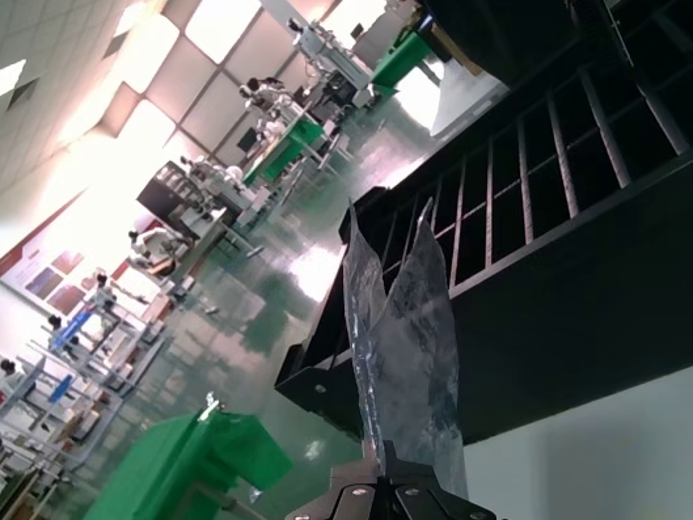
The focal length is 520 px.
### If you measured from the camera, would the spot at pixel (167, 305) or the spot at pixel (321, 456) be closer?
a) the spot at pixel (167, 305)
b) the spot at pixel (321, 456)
b)

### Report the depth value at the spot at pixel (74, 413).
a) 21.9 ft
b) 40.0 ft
a)

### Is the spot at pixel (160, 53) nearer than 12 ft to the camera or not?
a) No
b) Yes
a)

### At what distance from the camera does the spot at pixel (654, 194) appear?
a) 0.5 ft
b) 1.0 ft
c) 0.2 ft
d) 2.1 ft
b)

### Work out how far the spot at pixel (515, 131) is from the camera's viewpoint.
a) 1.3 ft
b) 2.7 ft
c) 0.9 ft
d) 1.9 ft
d)

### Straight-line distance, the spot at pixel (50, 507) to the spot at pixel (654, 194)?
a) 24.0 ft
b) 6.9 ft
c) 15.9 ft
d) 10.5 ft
a)

